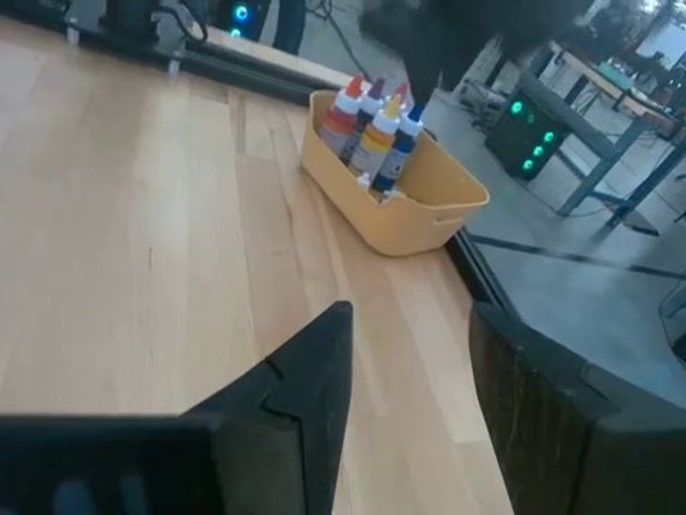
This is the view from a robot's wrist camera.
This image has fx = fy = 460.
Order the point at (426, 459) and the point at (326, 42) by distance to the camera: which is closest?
The point at (426, 459), I think.
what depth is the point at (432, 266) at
About 50.3 cm.
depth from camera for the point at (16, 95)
The camera is 43.5 cm from the point at (16, 95).
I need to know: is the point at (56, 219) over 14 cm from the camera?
yep
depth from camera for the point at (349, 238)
The camera is 47.9 cm from the point at (349, 238).
